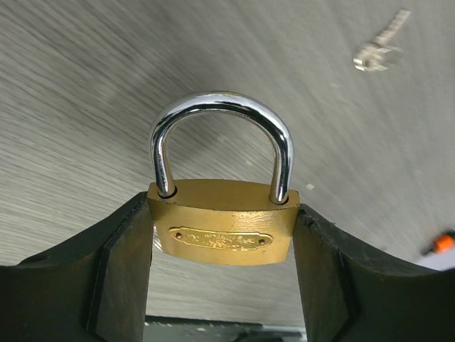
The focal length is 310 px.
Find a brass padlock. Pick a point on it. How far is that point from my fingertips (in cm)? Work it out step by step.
Where the fingertips would meet: pixel (228, 209), depth ≈ 14.9 cm
Brass padlock: pixel (225, 220), depth ≈ 13.2 cm
Ahead = object depth - fingertip depth = 13.2 - 14.9 = -1.7 cm
Right of the fingertips ≈ -0.1 cm
Down from the fingertips ≈ 0.3 cm
Total distance = √(ahead² + right² + down²) = √((-1.7)² + (-0.1)² + 0.3²) = 1.7 cm
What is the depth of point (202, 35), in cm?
14.6
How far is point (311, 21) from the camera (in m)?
0.168
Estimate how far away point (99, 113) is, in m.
0.148
